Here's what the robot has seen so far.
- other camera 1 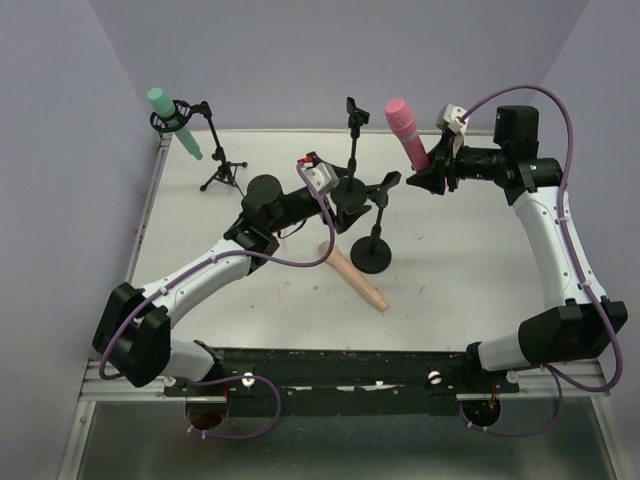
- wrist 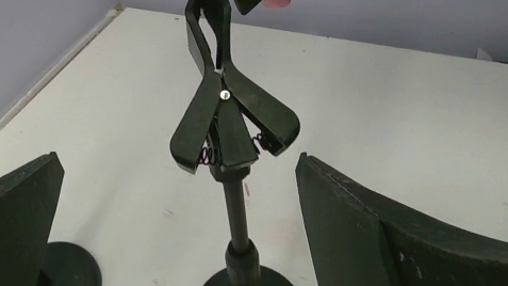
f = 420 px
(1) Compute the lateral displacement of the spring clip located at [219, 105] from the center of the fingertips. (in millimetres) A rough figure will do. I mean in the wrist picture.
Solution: right: 16 mm
